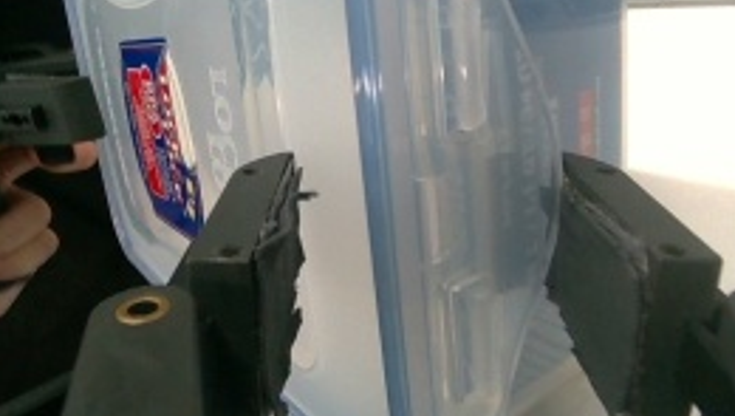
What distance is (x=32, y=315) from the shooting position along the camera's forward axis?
1.20m

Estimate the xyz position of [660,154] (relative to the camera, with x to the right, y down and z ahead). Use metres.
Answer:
(0.199, -0.037, 0.414)

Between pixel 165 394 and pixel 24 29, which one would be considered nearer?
pixel 165 394

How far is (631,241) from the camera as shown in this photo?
0.243 ft

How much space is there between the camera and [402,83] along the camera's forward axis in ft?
0.26

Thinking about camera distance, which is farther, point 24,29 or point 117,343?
point 24,29

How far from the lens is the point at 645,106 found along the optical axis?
445mm

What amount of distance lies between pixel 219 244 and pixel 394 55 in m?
0.03

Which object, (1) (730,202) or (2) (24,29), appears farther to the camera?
(2) (24,29)

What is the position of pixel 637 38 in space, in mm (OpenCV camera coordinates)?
(219, -138, 488)

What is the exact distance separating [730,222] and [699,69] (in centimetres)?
13.5

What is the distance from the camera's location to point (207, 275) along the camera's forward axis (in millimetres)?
71

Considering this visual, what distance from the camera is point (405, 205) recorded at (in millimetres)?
85

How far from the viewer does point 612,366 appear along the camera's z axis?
0.257 ft

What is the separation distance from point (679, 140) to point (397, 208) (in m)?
0.39

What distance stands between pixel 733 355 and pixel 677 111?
1.359 feet

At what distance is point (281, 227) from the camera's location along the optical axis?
0.08 m

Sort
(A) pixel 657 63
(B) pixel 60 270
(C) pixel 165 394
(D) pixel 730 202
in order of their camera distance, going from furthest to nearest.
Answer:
1. (B) pixel 60 270
2. (A) pixel 657 63
3. (D) pixel 730 202
4. (C) pixel 165 394

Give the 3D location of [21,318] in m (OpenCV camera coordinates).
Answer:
(-0.660, 0.209, 1.183)

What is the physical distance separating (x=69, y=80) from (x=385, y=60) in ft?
0.59

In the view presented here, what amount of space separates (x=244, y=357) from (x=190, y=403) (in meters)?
0.02

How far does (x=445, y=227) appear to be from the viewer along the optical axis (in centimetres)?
8.9

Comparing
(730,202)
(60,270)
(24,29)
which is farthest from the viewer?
(60,270)
